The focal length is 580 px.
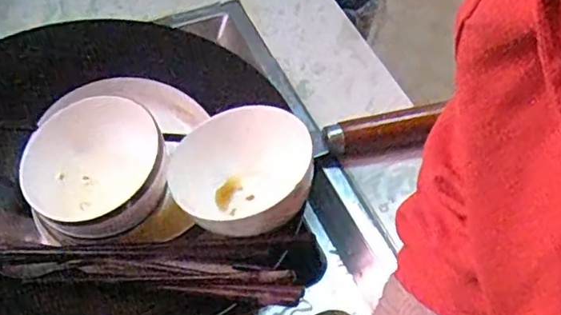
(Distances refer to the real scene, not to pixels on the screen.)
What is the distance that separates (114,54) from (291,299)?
0.295 m

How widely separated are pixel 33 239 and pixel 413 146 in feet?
1.143

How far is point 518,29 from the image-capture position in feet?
0.703

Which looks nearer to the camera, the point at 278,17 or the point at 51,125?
the point at 51,125

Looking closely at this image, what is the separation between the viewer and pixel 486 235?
0.287 m

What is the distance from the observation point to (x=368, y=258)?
0.556m

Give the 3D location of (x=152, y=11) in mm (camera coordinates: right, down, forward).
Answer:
(-141, -160, 645)

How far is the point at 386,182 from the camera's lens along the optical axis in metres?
0.526

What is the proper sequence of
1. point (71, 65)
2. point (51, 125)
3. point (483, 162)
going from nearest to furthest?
point (483, 162), point (51, 125), point (71, 65)

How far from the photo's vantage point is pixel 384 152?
538mm

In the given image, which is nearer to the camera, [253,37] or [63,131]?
[63,131]

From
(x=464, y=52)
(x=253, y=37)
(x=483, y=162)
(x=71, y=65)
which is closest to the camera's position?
(x=464, y=52)

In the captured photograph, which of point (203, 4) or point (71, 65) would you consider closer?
point (71, 65)

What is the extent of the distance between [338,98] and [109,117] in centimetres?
22.6

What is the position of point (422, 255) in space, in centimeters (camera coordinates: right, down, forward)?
(8.5, 5.9, 34.7)

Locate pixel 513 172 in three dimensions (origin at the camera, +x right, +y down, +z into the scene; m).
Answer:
(0.102, 0.007, 0.259)

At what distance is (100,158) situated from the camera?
0.497 m

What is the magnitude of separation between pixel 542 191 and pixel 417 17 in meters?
1.724

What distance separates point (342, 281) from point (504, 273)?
10.78 inches

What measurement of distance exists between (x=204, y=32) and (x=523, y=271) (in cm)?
45.6

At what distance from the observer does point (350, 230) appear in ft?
1.804

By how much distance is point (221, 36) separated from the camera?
2.090ft

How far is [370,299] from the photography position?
55.5 cm
